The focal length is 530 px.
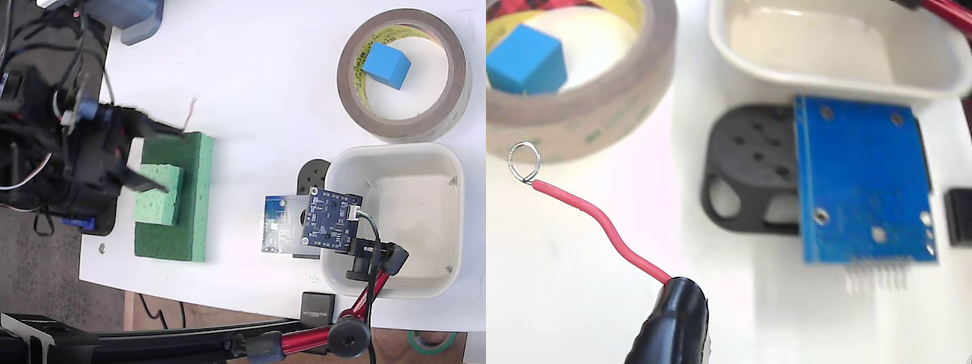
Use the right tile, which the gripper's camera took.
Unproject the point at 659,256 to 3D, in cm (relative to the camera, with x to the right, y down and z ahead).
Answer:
(-5.7, 4.9, 35.0)

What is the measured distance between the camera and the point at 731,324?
33.4 cm

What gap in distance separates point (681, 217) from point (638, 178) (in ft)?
0.14

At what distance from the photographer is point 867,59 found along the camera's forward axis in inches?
18.02

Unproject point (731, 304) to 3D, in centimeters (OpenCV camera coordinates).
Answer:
(-0.8, 8.0, 34.1)

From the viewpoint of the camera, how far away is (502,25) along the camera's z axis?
1.281 feet

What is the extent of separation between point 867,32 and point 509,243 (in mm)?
371

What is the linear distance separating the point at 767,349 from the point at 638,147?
0.578 feet

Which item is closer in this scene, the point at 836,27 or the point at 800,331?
the point at 800,331

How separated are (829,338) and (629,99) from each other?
0.21m

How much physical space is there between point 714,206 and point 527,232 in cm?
13.7

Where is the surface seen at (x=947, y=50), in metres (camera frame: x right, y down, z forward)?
(0.159, -0.104, 0.364)

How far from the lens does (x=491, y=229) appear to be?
339 millimetres

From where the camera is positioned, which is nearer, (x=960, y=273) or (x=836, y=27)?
(x=960, y=273)

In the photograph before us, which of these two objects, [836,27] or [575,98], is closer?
[575,98]

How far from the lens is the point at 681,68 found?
1.414 ft

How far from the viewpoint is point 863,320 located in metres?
0.35

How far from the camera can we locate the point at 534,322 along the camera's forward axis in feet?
1.03

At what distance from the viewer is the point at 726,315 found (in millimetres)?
337

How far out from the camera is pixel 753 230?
35.8cm

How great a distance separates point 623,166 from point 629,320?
11.7 centimetres
